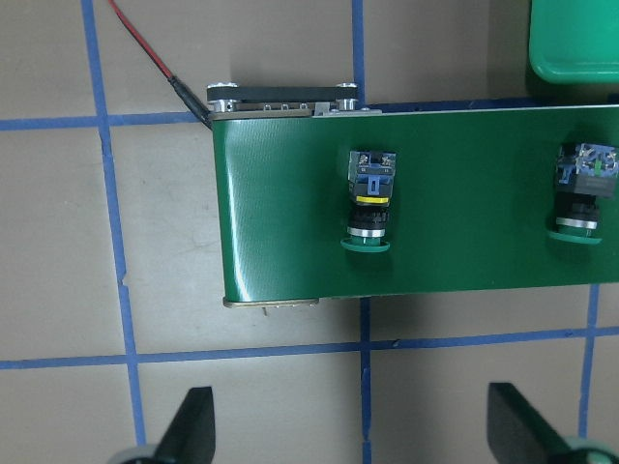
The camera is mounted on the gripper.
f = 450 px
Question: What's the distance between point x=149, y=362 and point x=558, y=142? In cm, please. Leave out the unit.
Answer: 43.8

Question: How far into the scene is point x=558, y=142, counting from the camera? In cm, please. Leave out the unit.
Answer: 36.6

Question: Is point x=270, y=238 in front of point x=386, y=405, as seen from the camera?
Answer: Yep.

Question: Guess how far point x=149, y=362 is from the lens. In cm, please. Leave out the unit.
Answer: 46.5

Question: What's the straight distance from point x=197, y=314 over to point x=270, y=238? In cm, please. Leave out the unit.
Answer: 14.4

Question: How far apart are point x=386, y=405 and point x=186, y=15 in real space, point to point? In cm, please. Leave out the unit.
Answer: 43.6

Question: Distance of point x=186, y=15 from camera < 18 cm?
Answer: Nope.

